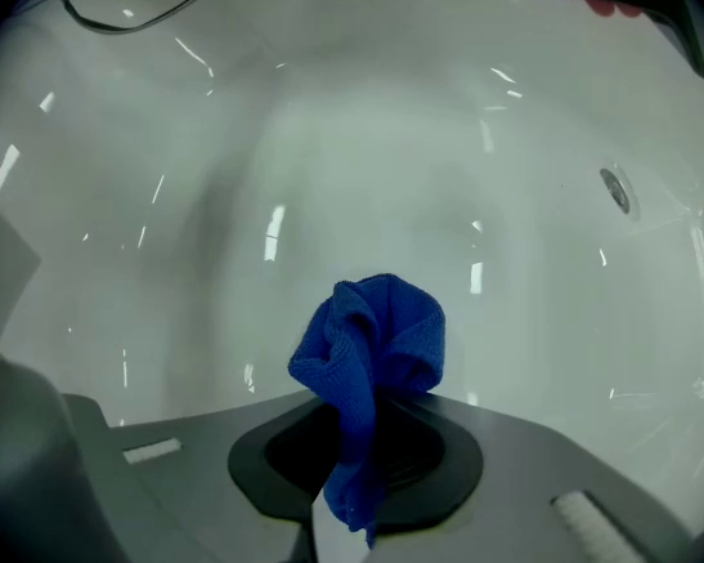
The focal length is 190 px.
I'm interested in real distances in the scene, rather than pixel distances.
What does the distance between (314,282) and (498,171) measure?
17.5cm

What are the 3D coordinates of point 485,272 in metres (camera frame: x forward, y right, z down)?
(0.116, 0.091, -0.006)

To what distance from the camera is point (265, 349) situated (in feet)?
0.408

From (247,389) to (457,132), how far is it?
0.900 feet

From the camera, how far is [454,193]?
12.7cm

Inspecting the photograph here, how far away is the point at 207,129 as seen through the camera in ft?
0.543

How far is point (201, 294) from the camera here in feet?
0.446

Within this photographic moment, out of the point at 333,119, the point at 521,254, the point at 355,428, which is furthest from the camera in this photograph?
the point at 333,119

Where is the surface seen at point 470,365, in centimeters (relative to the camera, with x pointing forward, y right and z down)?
(10.7, 7.7, 5.4)

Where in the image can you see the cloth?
[381, 333]

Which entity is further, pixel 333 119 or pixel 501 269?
pixel 333 119

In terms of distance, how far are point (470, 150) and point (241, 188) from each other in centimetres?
20.2

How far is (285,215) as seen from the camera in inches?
5.49

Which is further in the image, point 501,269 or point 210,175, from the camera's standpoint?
point 210,175

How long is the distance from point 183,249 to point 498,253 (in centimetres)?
25.9

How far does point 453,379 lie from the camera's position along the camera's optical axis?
0.107 m

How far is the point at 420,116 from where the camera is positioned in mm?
143

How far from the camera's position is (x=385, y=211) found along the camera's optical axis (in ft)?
0.429
